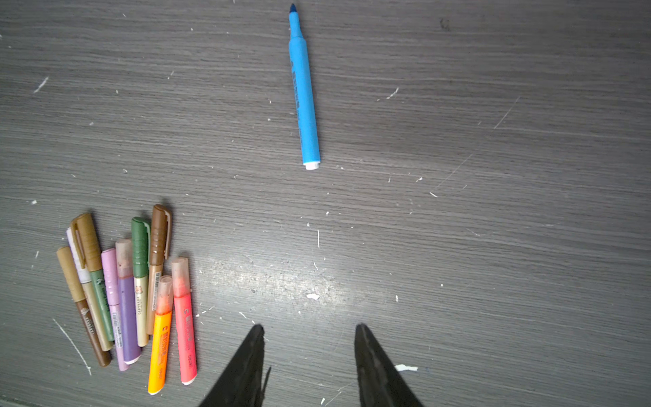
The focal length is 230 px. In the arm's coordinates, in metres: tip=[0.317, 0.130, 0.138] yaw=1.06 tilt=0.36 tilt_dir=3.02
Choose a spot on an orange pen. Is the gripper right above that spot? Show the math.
Orange pen: at (165, 295)
Where the gripper would land: (335, 243)
Error right in the picture ≈ -0.175 m
Error up in the picture ≈ -0.058 m
Picture right, in the arm's axes = (cos(yaw), sin(yaw)) = (cos(1.06), sin(1.06)) = (0.489, 0.872)
Picture up, in the arm's axes = (-sin(yaw), cos(yaw)) = (-0.872, 0.489)
Move = error right × picture right + error up × picture up = -0.175 × (0.489, 0.872) + (-0.058) × (-0.872, 0.489) = (-0.035, -0.181) m
Goal = tip + move = (0.317, 0.130) + (-0.035, -0.181) = (0.282, -0.051) m
Length of the move = √((-0.035)² + (-0.181)²) = 0.184 m
Lined up (within 0.02 m)? 0.184 ≥ 0.02, so no
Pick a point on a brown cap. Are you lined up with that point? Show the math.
Brown cap: at (64, 255)
Where the gripper would land: (335, 243)
Error right in the picture ≈ -0.295 m
Error up in the picture ≈ -0.023 m
Picture right, in the arm's axes = (cos(yaw), sin(yaw)) = (cos(1.06), sin(1.06)) = (0.489, 0.872)
Picture up, in the arm's axes = (-sin(yaw), cos(yaw)) = (-0.872, 0.489)
Move = error right × picture right + error up × picture up = -0.295 × (0.489, 0.872) + (-0.023) × (-0.872, 0.489) = (-0.124, -0.268) m
Goal = tip + move = (0.317, 0.130) + (-0.124, -0.268) = (0.193, -0.138) m
Length of the move = √((-0.124)² + (-0.268)²) = 0.295 m
Lined up (within 0.02 m)? 0.295 ≥ 0.02, so no
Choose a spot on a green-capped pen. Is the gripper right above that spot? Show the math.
Green-capped pen: at (141, 228)
Where the gripper would land: (335, 243)
Error right in the picture ≈ -0.199 m
Error up in the picture ≈ 0.009 m
Picture right, in the arm's axes = (cos(yaw), sin(yaw)) = (cos(1.06), sin(1.06)) = (0.489, 0.872)
Picture up, in the arm's axes = (-sin(yaw), cos(yaw)) = (-0.872, 0.489)
Move = error right × picture right + error up × picture up = -0.199 × (0.489, 0.872) + 0.009 × (-0.872, 0.489) = (-0.105, -0.169) m
Goal = tip + move = (0.317, 0.130) + (-0.105, -0.169) = (0.212, -0.039) m
Length of the move = √((-0.105)² + (-0.169)²) = 0.199 m
Lined up (within 0.02 m)? 0.199 ≥ 0.02, so no
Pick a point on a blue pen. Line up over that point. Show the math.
Blue pen: at (297, 41)
Where the gripper would land: (335, 243)
Error right in the picture ≈ -0.034 m
Error up in the picture ≈ 0.162 m
Picture right, in the arm's axes = (cos(yaw), sin(yaw)) = (cos(1.06), sin(1.06)) = (0.489, 0.872)
Picture up, in the arm's axes = (-sin(yaw), cos(yaw)) = (-0.872, 0.489)
Move = error right × picture right + error up × picture up = -0.034 × (0.489, 0.872) + 0.162 × (-0.872, 0.489) = (-0.158, 0.050) m
Goal = tip + move = (0.317, 0.130) + (-0.158, 0.050) = (0.159, 0.180) m
Length of the move = √((-0.158)² + 0.050²) = 0.166 m
Lined up already (within 0.02 m)? 0.166 ≥ 0.02, so no
